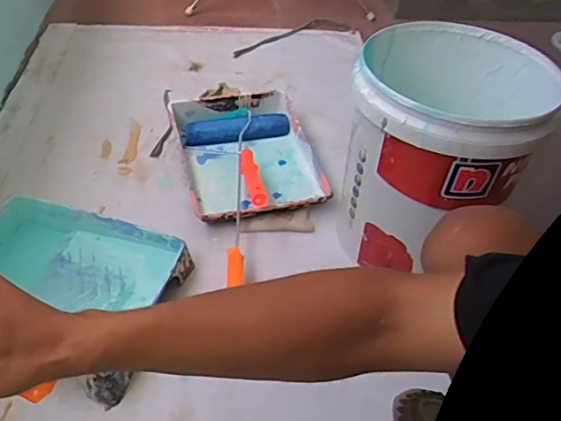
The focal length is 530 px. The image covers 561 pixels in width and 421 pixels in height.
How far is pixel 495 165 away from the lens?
71.3 centimetres

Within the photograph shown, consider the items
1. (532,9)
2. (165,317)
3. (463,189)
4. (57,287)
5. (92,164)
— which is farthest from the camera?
(532,9)

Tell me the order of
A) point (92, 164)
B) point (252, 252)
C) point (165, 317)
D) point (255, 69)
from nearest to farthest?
point (165, 317) < point (252, 252) < point (92, 164) < point (255, 69)

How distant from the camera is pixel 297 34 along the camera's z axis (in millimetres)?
1489

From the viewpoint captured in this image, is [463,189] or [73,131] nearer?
[463,189]

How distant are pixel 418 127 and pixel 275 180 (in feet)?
1.335

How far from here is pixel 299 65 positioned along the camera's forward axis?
1.427 meters

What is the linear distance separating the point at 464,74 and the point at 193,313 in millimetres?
671

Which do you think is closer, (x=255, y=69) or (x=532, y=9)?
(x=255, y=69)

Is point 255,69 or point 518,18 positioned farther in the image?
point 518,18

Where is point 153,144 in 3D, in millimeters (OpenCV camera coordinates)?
(-281, -146, 1153)

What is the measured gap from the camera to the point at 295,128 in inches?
43.43

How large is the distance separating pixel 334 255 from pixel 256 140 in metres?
0.324

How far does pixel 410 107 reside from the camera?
687 mm

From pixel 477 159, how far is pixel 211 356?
48.5 cm

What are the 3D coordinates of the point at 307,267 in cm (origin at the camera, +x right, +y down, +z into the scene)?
(4.8, 10.3, 95.3)

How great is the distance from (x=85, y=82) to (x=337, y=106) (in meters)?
0.615

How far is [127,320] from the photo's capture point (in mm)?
343

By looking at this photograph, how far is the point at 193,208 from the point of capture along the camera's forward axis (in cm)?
96.9

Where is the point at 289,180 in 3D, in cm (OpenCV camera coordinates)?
(1.8, -5.9, 105.6)

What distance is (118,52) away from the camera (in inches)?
53.80

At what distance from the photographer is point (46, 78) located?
4.131 ft

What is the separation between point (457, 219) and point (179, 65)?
1.023 metres
